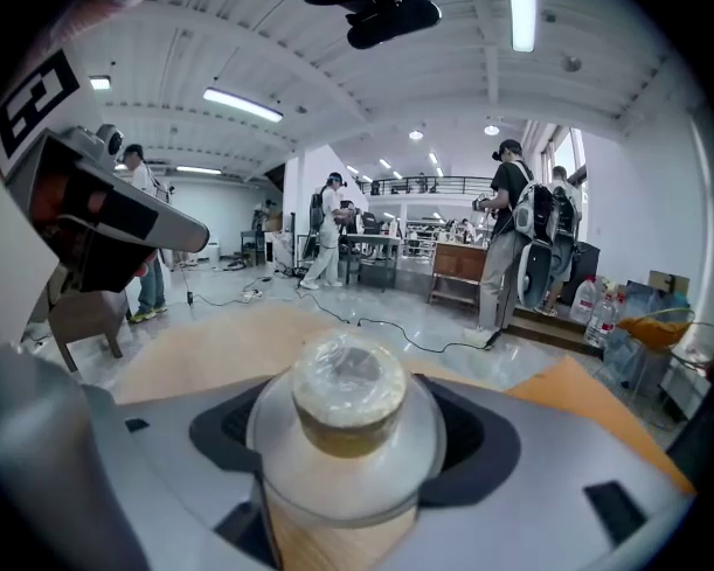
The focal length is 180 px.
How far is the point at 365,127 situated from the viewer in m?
2.23

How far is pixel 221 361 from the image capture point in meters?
0.26

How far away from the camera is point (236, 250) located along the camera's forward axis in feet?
15.94

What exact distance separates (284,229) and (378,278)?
2684 millimetres

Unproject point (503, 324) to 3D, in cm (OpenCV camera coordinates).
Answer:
(127.7, 33.1, 127.6)

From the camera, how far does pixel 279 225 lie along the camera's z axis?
399.2 cm

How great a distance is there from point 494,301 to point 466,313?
0.70m

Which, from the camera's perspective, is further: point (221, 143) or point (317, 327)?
point (221, 143)

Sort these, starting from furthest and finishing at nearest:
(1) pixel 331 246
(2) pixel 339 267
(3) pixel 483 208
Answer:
(2) pixel 339 267, (1) pixel 331 246, (3) pixel 483 208

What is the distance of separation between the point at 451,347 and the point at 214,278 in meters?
3.38

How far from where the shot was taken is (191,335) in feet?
1.03

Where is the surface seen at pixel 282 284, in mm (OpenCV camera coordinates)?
(-1062, -18, 2381)

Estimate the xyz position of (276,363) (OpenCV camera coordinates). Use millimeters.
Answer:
(-144, 141, 283)

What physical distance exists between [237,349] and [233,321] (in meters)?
0.14

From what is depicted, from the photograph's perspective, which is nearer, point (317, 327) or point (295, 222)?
point (317, 327)

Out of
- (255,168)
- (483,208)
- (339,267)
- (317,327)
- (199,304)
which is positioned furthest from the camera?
(255,168)

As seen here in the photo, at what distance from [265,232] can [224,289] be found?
1721 mm

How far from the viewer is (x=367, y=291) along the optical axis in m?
2.36

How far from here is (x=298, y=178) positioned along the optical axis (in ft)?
10.17

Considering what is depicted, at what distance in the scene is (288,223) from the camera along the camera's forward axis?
12.729ft

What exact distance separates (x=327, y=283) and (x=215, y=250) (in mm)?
4046

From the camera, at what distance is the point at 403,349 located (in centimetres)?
112.2

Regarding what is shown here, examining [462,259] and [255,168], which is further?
[255,168]
